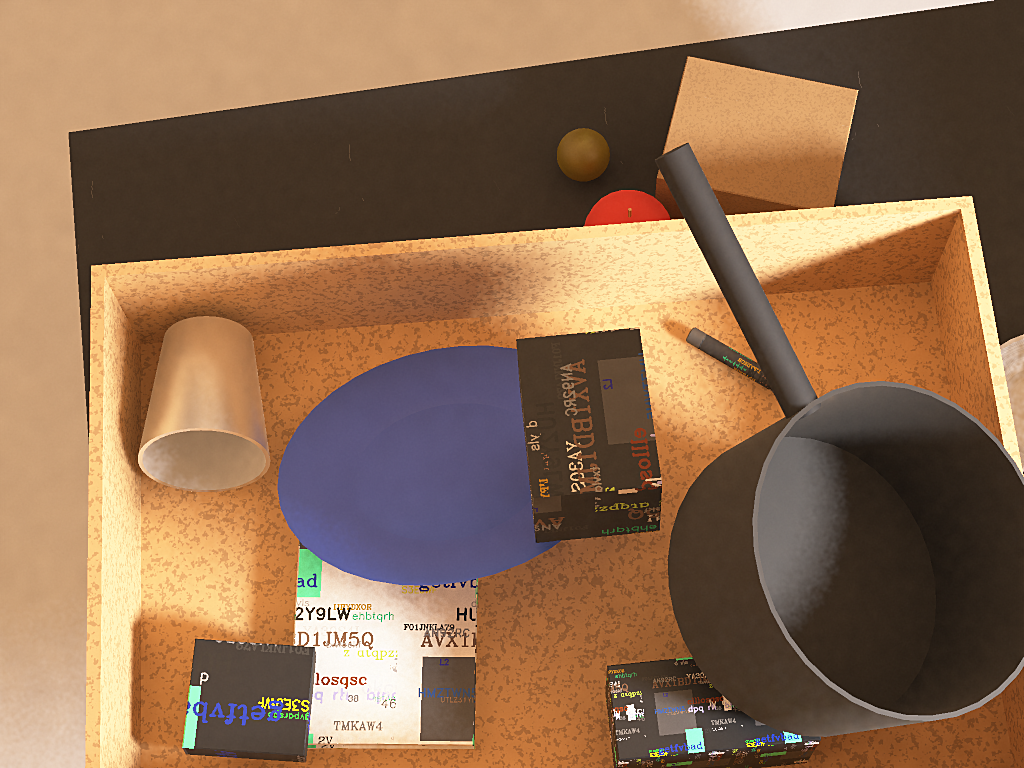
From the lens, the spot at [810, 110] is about 1.37 m away.
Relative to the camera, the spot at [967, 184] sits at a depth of 1.42 m.
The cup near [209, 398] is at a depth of 1.28 m.
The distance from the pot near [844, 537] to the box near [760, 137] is 0.32 m.
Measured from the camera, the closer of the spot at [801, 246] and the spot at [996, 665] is the spot at [996, 665].
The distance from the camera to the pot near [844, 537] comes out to 1.21 m.
